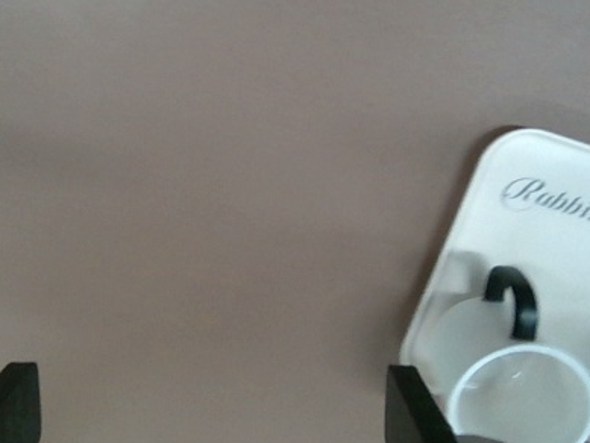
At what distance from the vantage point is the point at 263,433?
512mm

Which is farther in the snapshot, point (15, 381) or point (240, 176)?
point (240, 176)

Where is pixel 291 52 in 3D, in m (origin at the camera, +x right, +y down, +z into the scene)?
(-0.003, -0.121, 0.415)

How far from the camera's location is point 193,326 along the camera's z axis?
18.94 inches

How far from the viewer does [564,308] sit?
476 mm

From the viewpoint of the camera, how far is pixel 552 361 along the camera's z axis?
0.447 m

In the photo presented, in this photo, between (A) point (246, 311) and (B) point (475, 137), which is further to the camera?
(A) point (246, 311)

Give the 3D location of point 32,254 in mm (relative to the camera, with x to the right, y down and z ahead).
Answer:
(-211, 26, 460)

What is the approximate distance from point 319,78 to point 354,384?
0.251 meters

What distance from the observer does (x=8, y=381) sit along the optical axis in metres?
0.137

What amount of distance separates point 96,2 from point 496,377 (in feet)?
1.390

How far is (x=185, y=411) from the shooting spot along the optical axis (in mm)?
505

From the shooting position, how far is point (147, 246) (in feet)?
1.507

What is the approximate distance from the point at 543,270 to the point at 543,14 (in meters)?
0.190

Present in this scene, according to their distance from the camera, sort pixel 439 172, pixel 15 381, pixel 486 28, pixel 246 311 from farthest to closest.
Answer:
pixel 246 311 → pixel 439 172 → pixel 486 28 → pixel 15 381

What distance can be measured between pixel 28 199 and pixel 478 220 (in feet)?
1.137

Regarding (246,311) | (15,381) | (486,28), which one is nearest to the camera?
(15,381)

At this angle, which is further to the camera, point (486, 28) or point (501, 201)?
point (501, 201)

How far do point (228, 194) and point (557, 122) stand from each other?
0.806 feet

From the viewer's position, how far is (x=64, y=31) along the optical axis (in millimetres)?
407

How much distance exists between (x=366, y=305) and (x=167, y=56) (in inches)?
9.66

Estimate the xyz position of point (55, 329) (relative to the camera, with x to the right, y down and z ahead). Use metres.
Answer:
(-0.199, 0.090, 0.481)

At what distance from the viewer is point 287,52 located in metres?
0.415
